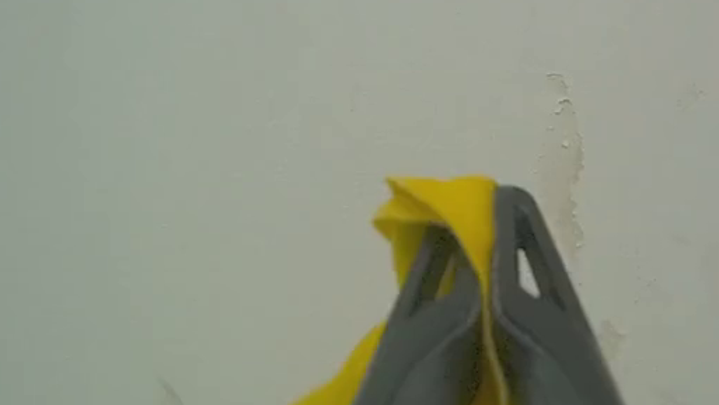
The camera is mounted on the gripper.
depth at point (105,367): 294 mm
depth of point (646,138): 293 mm
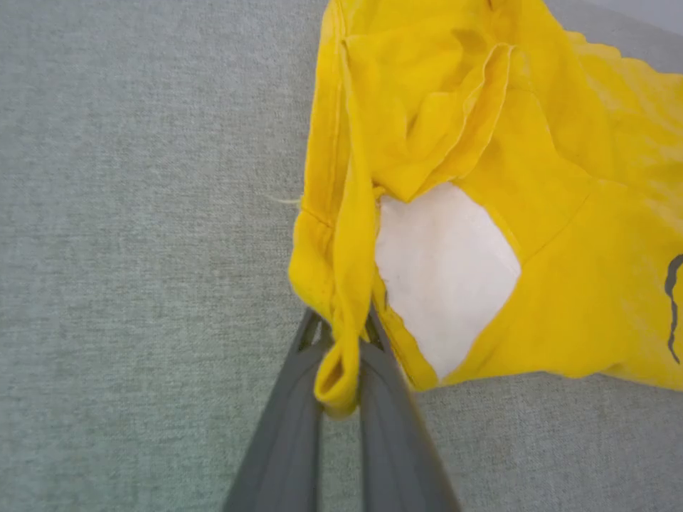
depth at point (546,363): 129 mm
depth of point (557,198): 152 mm
